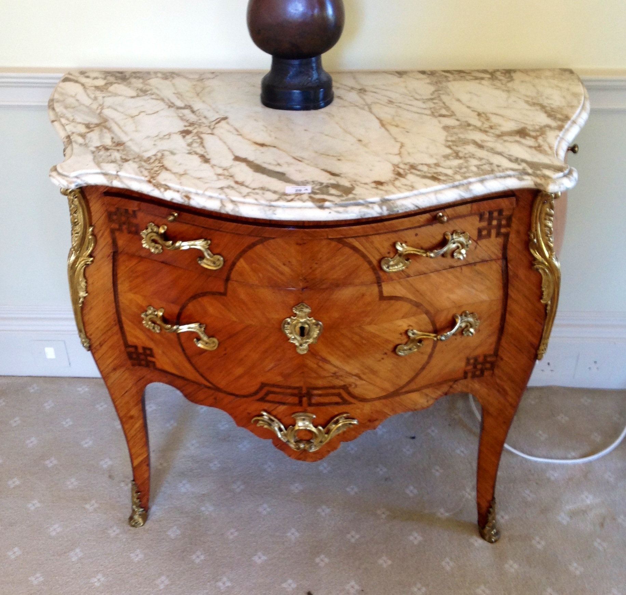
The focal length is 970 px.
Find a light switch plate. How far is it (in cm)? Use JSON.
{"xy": [50, 353], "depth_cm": 231.1}
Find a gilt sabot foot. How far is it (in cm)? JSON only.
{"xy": [136, 508], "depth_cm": 194.7}
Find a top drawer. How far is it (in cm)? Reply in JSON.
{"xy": [313, 243], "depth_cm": 150.5}
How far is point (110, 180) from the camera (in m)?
1.493
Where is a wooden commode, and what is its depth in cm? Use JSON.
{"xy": [316, 246], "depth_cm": 150.7}
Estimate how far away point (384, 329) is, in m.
1.594
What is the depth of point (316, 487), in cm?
204.4
